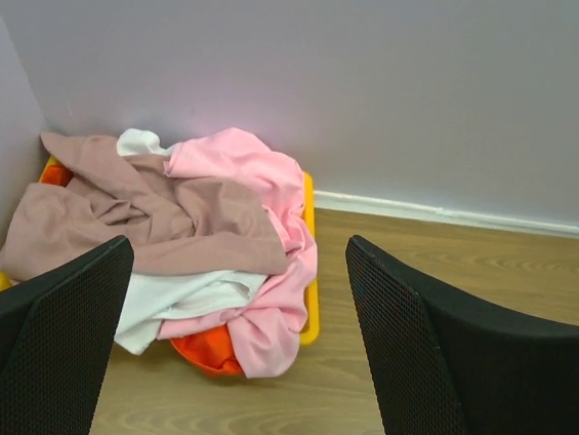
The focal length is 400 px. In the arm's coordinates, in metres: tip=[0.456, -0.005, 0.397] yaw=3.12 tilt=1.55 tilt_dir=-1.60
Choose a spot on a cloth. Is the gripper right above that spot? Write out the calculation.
Cloth: pixel (206, 224)
Spot straight below the gripper: (211, 423)
Error right in the picture ≈ -0.021 m
Error up in the picture ≈ 0.199 m
Picture right, in the arm's axes = (cos(yaw), sin(yaw)) = (cos(3.12), sin(3.12)) = (-1.000, 0.022)
Picture up, in the arm's axes = (-sin(yaw), cos(yaw)) = (-0.022, -1.000)
Move = error right · picture right + error up · picture up = -0.021 · (-1.000, 0.022) + 0.199 · (-0.022, -1.000) = (0.017, -0.199) m
New position = tip + move = (0.456, -0.005) + (0.017, -0.199) = (0.473, -0.204) m
Length of the move = √(0.017² + (-0.199)²) = 0.200 m
Lined up (within 0.02 m)? 0.200 ≥ 0.02, so no
